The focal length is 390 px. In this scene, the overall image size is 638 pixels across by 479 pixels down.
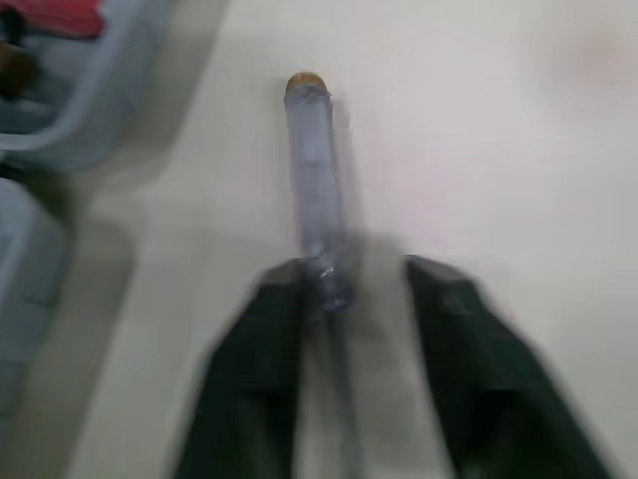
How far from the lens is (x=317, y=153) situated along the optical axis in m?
0.105

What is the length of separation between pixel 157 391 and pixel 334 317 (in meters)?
0.047

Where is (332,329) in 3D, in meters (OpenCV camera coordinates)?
(0.003, 0.022, 0.094)

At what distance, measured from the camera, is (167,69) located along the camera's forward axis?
0.412ft

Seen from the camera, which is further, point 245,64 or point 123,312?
point 245,64

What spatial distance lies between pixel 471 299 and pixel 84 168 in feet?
0.368

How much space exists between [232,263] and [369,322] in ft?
0.129

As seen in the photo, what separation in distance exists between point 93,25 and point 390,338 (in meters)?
0.132

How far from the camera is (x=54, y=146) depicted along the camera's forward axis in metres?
0.106

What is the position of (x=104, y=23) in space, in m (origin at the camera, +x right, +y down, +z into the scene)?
(-0.070, -0.070, 0.123)

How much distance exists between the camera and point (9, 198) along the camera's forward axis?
0.305 feet

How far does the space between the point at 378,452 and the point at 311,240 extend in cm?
5.0

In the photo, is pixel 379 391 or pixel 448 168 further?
pixel 448 168

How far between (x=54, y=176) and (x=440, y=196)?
0.113 meters

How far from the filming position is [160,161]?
0.379ft

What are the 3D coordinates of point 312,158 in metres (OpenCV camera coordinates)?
(-0.002, -0.022, 0.104)

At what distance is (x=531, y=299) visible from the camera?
0.312 feet

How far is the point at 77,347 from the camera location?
9.8cm

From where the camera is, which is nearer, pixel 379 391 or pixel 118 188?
pixel 379 391

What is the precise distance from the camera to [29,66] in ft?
0.385

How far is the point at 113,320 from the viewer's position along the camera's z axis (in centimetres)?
10.1
